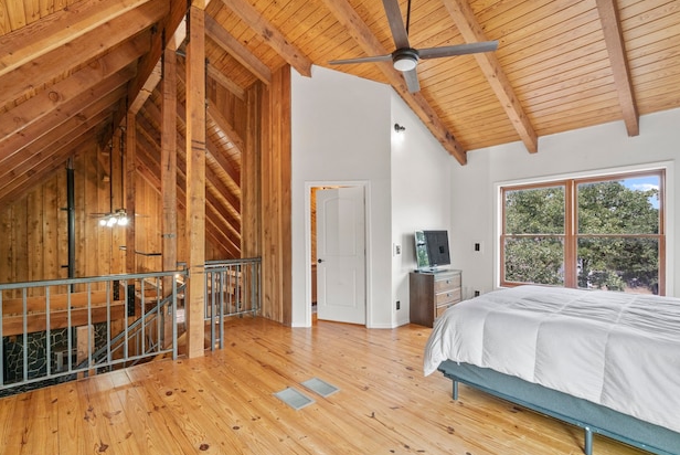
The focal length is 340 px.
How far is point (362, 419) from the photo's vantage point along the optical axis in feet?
7.69

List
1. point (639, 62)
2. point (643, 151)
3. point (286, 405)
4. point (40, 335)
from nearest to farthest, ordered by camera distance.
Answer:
1. point (286, 405)
2. point (639, 62)
3. point (643, 151)
4. point (40, 335)

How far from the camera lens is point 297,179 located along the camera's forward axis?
4.66m

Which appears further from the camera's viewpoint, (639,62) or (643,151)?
(643,151)

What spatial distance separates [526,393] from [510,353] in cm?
27

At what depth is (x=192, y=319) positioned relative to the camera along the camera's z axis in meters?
3.40

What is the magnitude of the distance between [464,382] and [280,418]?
134 centimetres

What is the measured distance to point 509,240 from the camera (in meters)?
5.31

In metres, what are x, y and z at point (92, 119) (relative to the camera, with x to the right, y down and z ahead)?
(-4.26, -1.85, 5.92)

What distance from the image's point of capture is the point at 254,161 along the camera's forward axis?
17.4 feet

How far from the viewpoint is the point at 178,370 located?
10.2 feet

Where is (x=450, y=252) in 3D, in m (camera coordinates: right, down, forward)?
(1.86, 0.42, 5.76)

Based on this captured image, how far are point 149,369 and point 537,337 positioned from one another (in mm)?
3160

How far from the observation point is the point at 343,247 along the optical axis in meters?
4.84

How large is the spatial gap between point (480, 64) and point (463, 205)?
2.42 meters

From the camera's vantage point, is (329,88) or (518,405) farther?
(329,88)

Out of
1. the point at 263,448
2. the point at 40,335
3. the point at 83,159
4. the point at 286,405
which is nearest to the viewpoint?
the point at 263,448

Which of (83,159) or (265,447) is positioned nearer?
(265,447)

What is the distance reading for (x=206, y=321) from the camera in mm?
5015

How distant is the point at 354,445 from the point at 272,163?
12.3ft

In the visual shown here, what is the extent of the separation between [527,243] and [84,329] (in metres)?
7.20

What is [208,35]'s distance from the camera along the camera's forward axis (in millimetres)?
4517

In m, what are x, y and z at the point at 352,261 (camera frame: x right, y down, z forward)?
(0.18, 0.47, 4.77)
